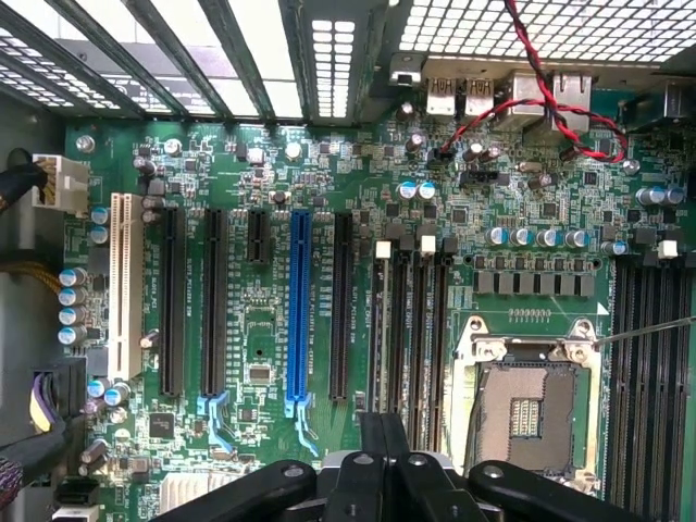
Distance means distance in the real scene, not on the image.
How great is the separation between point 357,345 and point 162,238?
106mm

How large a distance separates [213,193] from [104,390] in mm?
108

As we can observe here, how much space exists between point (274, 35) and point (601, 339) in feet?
0.65

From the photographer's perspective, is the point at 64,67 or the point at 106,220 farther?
the point at 106,220

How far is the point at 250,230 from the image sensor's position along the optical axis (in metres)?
0.20

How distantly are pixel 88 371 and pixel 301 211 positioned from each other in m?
0.13

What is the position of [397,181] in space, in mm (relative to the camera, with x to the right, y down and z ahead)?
(25, -42, 213)

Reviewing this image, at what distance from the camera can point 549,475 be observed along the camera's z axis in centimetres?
21.7

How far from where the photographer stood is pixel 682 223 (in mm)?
218

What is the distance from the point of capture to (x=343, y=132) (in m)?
0.21

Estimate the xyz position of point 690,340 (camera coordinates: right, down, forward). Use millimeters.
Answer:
(178, 39, 220)

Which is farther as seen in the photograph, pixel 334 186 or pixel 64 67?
pixel 334 186

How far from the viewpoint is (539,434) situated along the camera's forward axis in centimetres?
21.7

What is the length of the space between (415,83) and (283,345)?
137mm

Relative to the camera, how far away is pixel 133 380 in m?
0.21

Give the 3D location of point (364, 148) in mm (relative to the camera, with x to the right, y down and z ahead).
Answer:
(9, -58, 212)

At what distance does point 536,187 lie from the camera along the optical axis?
0.690 ft

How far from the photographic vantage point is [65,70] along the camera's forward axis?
0.15 metres

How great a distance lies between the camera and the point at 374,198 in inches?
8.37

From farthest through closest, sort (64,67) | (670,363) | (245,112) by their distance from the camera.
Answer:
(670,363) → (245,112) → (64,67)

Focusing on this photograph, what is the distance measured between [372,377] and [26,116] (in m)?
0.20

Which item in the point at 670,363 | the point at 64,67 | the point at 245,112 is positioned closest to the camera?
the point at 64,67

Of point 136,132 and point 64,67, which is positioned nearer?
point 64,67
